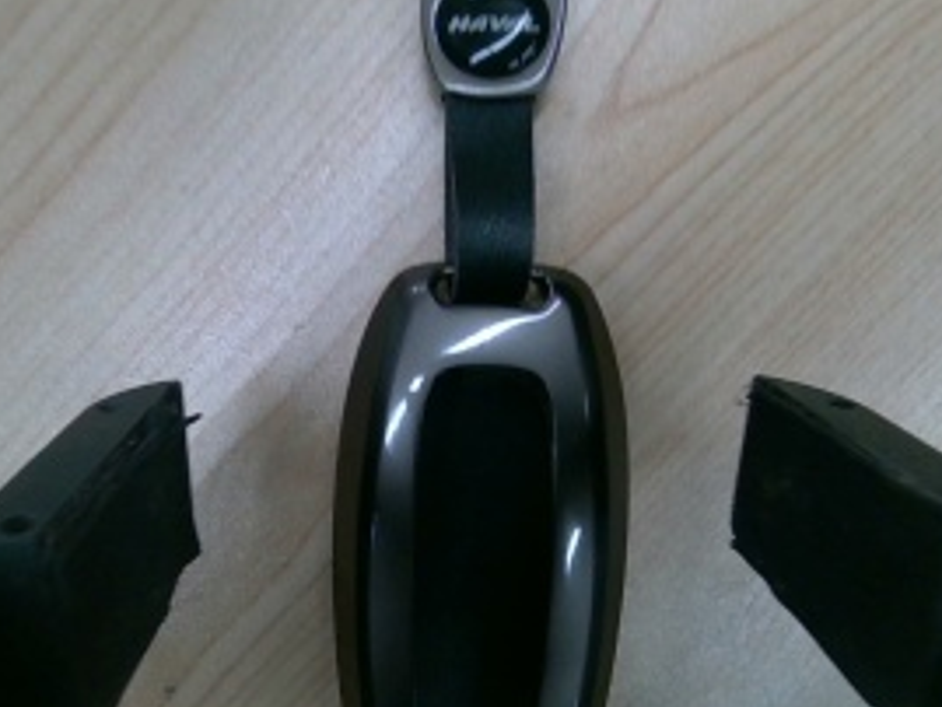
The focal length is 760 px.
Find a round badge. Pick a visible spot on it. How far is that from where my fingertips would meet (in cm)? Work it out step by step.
Where the fingertips would meet: pixel (450, 432), depth ≈ 11.4 cm
Round badge: pixel (492, 8), depth ≈ 10.8 cm
Ahead = object depth - fingertip depth = 10.8 - 11.4 = -0.6 cm
Right of the fingertips ≈ 0.6 cm
Down from the fingertips ≈ -6.1 cm
Straight-line distance = √(ahead² + right² + down²) = √((-0.6)² + 0.6² + (-6.1)²) = 6.2 cm
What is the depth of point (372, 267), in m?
0.120
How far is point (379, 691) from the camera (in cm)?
10.5
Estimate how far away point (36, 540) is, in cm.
6.2
